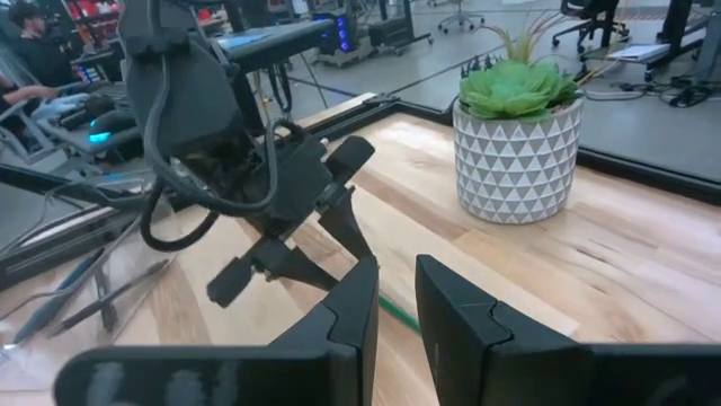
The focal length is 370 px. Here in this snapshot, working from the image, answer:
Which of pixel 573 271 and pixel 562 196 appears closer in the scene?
pixel 573 271

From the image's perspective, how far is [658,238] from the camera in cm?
36.3

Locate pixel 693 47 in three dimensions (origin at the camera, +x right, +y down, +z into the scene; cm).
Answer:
(251.9, -118.6, 276.4)

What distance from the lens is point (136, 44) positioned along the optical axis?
8.56 inches

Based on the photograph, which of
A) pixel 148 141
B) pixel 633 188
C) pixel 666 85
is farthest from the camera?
pixel 666 85

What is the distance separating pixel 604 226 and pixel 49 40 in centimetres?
411.6

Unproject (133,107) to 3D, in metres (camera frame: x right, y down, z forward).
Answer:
(-0.135, -0.057, 0.214)

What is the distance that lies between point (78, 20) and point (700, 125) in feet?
15.754

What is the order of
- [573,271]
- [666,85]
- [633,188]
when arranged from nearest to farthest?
[573,271], [633,188], [666,85]

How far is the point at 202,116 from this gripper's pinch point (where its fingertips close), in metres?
0.171

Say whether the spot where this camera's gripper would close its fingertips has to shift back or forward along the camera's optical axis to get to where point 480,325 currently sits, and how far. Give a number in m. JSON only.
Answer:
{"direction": "back", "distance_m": 0.045}

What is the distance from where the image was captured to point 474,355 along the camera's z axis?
0.064 meters

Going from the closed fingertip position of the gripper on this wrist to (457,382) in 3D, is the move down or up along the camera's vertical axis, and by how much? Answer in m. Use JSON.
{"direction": "down", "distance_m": 0.017}

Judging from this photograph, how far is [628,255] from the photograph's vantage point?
0.353 metres

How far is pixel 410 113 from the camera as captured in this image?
2.515 feet

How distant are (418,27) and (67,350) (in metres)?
5.374

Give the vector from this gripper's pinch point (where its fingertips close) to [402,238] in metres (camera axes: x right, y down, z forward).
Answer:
(0.038, 0.023, 0.330)

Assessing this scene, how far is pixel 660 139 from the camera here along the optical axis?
80.27 inches

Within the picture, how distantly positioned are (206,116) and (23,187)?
454 mm

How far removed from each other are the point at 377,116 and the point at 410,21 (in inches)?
181.02

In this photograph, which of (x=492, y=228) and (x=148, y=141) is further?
(x=492, y=228)

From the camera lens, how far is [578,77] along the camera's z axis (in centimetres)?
288.7

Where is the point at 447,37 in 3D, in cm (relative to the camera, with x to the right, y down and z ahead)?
(118.2, -229.1, 502.8)

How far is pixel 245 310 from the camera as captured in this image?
390mm

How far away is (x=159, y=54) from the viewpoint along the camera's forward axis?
21.8 cm

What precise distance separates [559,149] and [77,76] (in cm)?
416.1

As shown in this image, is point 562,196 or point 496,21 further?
point 496,21
